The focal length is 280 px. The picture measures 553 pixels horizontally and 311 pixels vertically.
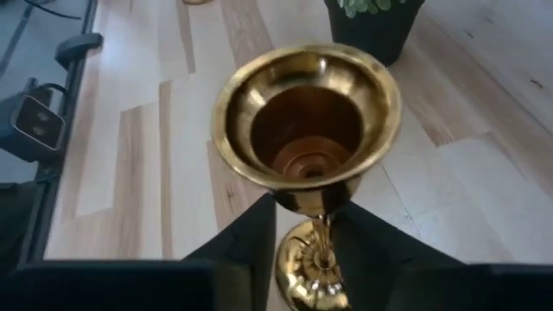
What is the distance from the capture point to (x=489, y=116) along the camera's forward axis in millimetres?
221

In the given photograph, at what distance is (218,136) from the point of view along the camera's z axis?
55 mm

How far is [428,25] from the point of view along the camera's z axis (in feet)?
0.935

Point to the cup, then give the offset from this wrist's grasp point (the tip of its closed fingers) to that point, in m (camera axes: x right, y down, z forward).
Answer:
[306,121], offset (-0.003, -0.028, -0.038)

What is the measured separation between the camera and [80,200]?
0.246m

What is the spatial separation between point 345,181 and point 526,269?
1.02 inches

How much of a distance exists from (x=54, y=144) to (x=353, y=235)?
0.301m

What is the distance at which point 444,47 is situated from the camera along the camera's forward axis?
0.267 m

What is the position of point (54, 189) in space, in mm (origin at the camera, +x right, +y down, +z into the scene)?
(-207, 30, 257)

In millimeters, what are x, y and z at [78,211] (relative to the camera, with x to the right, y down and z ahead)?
(-173, 47, 241)

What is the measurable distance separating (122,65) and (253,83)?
1.138 feet

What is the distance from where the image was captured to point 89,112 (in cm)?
30.5

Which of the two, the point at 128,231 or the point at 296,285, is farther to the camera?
the point at 128,231

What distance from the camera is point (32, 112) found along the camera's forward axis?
253mm

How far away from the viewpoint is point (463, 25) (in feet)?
0.909

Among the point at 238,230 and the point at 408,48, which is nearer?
the point at 238,230

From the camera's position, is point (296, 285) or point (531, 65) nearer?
point (296, 285)

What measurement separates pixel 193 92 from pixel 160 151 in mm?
75
